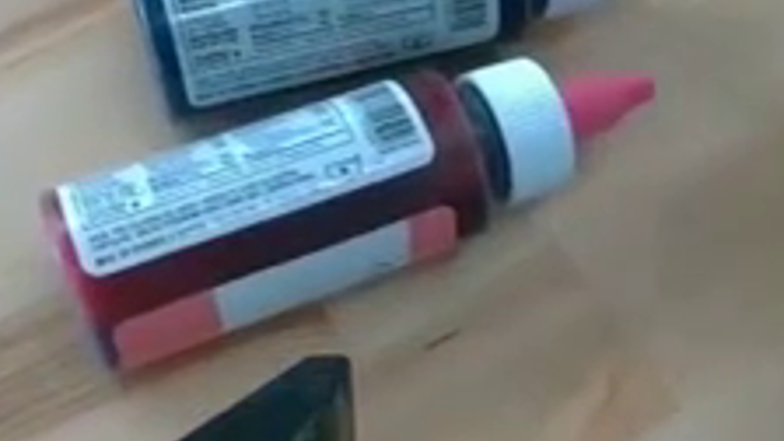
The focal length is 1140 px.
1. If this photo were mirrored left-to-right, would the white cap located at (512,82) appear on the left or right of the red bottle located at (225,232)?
Left
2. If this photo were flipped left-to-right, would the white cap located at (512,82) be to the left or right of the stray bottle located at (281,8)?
Left
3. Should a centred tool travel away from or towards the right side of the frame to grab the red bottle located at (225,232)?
Away from
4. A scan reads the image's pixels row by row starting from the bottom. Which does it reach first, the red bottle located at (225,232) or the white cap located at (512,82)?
The red bottle
